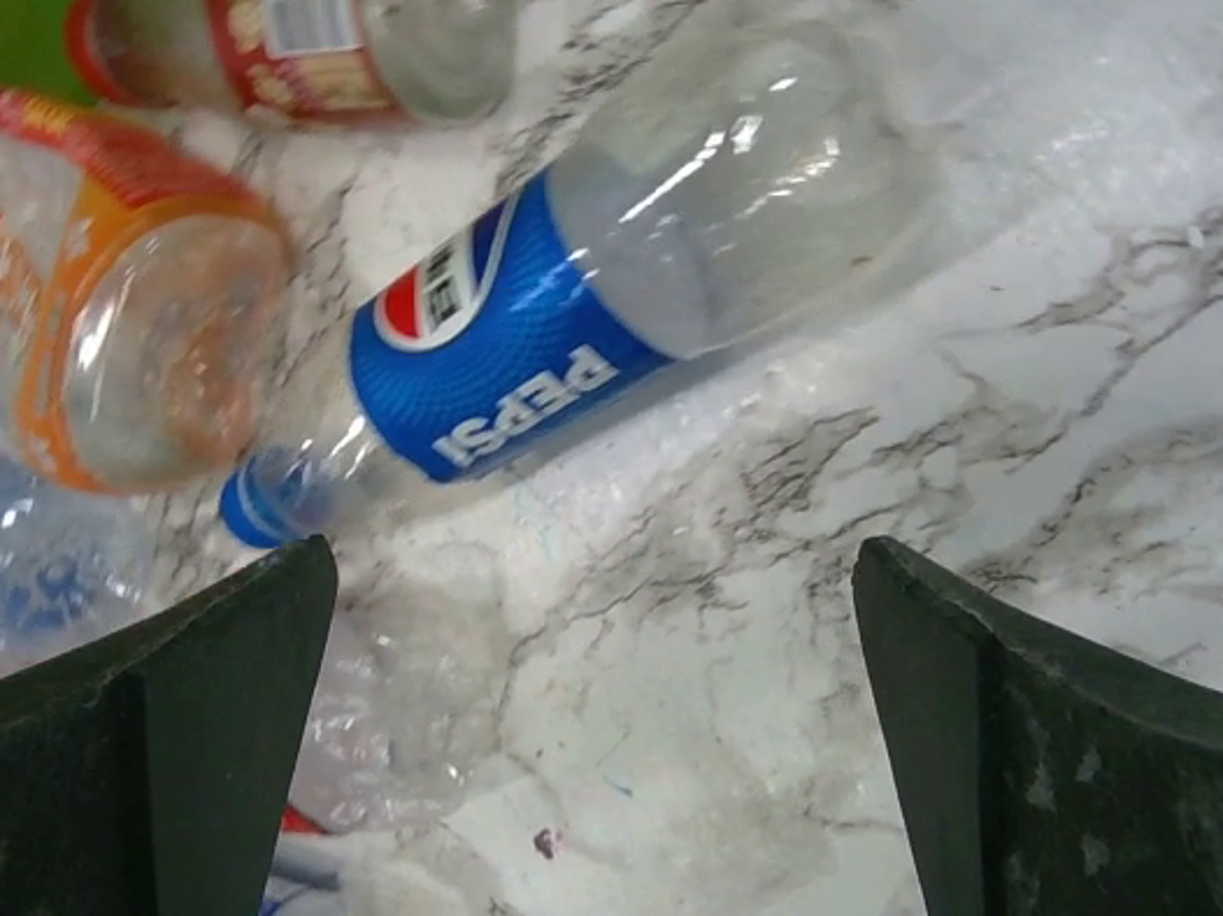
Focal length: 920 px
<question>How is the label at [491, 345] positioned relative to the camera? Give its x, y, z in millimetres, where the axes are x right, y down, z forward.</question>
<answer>-30, -22, 207</answer>
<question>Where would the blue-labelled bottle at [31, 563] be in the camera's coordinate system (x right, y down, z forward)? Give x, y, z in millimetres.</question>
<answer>-234, 47, 355</answer>
